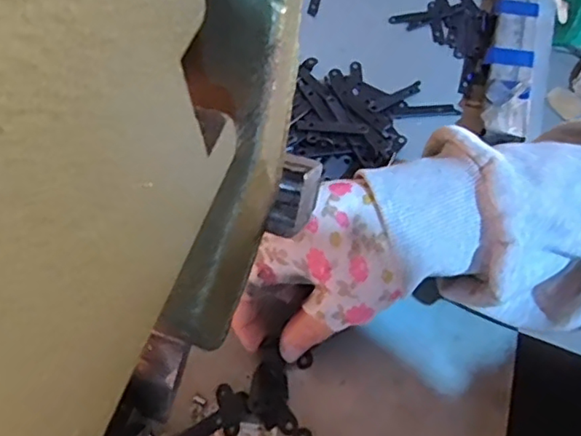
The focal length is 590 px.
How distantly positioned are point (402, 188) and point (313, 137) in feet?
0.41

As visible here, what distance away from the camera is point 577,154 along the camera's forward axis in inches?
11.82

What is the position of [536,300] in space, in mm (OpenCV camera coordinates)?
(134, 44, 329)

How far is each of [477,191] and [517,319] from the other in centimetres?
9.1

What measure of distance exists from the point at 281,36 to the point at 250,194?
0.139 feet

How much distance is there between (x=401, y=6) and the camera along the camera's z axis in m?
0.49

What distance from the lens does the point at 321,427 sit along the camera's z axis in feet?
1.06

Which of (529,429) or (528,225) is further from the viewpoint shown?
(529,429)

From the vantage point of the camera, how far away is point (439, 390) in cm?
33.1

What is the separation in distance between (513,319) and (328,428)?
11.8 centimetres

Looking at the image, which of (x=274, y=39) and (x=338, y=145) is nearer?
(x=274, y=39)

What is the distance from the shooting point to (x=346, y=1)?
499mm

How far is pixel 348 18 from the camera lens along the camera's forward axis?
48.4 cm

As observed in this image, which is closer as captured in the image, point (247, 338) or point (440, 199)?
point (440, 199)

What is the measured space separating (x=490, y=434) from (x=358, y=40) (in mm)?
299

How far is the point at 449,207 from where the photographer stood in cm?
28.7

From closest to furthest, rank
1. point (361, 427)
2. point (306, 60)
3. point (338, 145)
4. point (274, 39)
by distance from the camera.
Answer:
point (274, 39), point (361, 427), point (338, 145), point (306, 60)

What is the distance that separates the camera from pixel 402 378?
334 mm

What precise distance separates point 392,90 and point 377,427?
0.793ft

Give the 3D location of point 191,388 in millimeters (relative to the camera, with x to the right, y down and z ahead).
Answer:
(-56, 95, 336)

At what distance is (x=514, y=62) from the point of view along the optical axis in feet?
1.39

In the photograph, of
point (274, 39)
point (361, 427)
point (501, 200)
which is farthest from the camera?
point (361, 427)

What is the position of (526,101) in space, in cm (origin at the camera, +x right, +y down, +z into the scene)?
(16.1, -8.1, 40.4)
